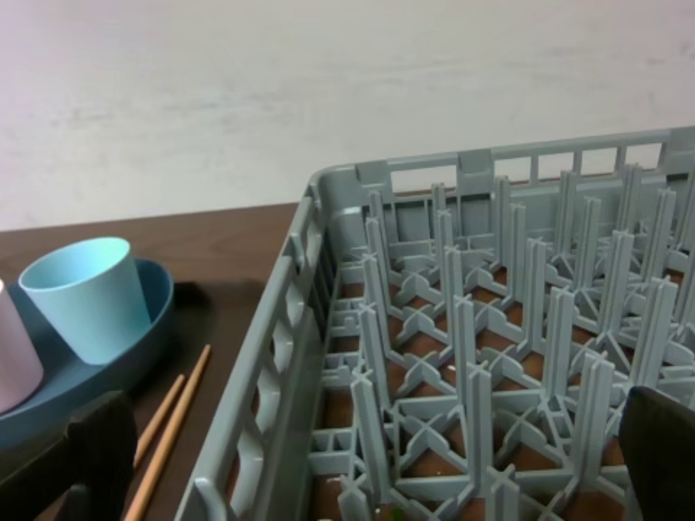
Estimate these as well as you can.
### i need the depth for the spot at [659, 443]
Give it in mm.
It's roughly 75 mm from the lens.

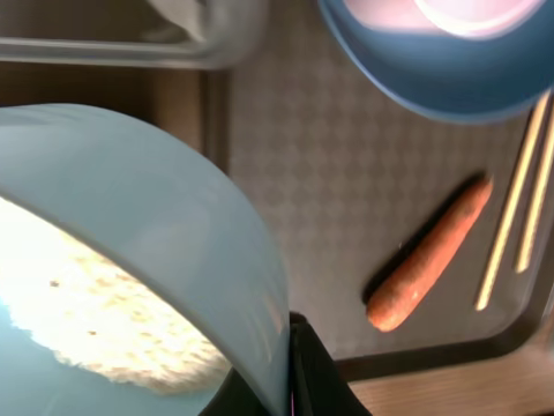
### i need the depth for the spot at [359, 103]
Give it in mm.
It's roughly 236 mm from the lens.

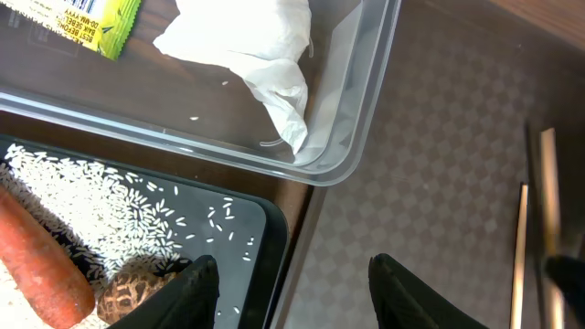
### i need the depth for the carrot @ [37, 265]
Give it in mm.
It's roughly 176 mm from the lens.

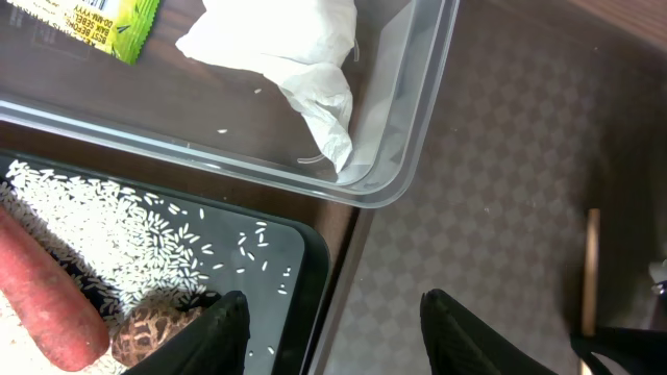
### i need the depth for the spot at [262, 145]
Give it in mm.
It's roughly 222 mm from the lens.

